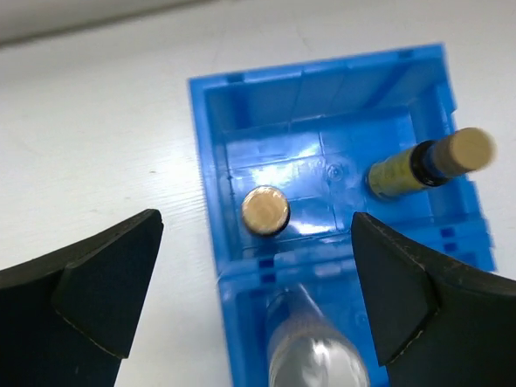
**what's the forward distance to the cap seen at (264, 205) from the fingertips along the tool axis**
1.4 inches

